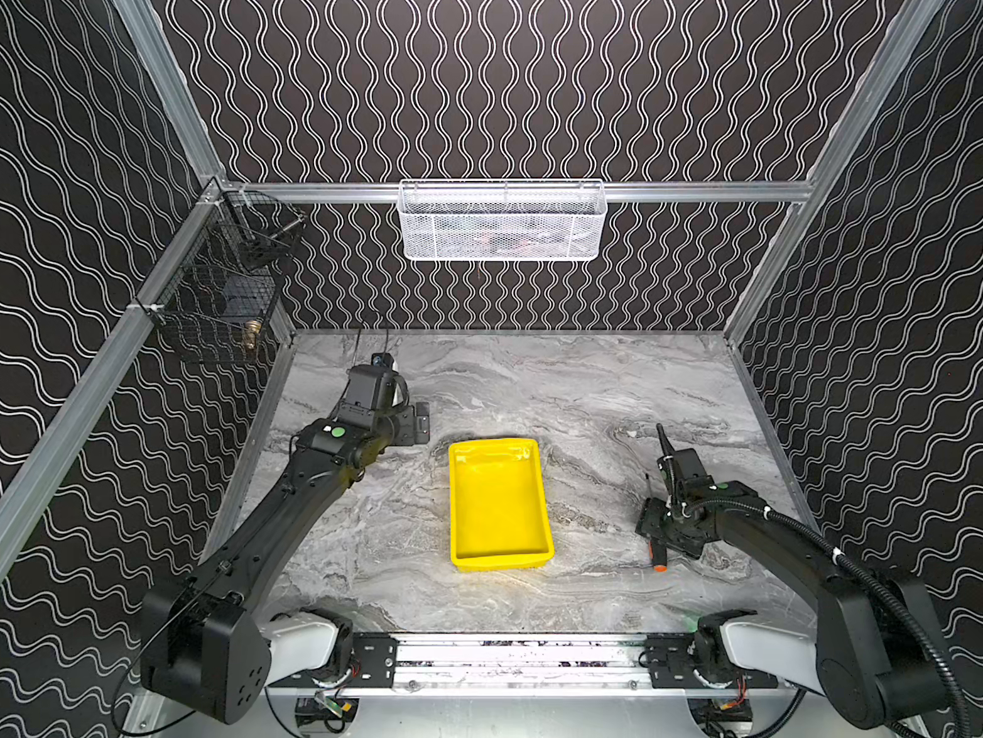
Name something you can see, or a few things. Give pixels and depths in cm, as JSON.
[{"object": "aluminium linear base rail", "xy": [424, 665], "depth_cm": 76.8}, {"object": "aluminium corner frame post", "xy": [776, 263], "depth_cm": 106.7}]
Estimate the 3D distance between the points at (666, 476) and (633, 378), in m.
0.43
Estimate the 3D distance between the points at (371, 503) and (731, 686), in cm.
68.7
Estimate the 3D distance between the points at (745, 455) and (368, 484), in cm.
80.0
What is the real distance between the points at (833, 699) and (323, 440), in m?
0.59
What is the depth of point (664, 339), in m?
1.22
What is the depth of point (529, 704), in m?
0.72
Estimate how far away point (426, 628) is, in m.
0.79
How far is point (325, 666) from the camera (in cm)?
63.9
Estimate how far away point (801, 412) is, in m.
0.99
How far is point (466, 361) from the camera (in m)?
1.17
